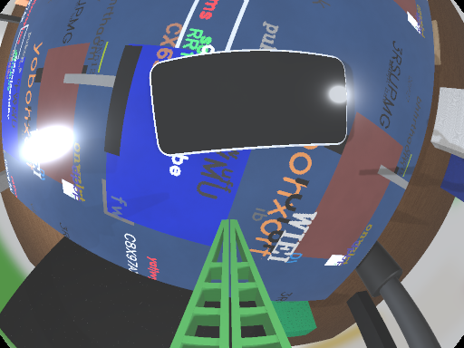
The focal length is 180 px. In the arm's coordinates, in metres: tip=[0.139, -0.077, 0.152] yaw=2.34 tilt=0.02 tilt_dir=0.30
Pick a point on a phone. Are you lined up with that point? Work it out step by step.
Phone: pixel (248, 101)
Going straight down, the gripper lands at: (229, 175)
Offset right in the picture ≈ 0.013 m
Offset up in the picture ≈ 0.060 m
Picture right, in the arm's axes = (cos(yaw), sin(yaw)) = (cos(2.34), sin(2.34)) = (-0.696, 0.718)
Picture up, in the arm's axes = (-sin(yaw), cos(yaw)) = (-0.718, -0.696)
Move = offset right × picture right + offset up × picture up = 0.013 × (-0.696, 0.718) + 0.060 × (-0.718, -0.696) = (-0.052, -0.032) m
Target = tip + move = (0.139, -0.077) + (-0.052, -0.032) = (0.087, -0.109) m
Length of the move = √((-0.052)² + (-0.032)²) = 0.061 m
Lined up (within 0.02 m)? 0.061 ≥ 0.02, so no
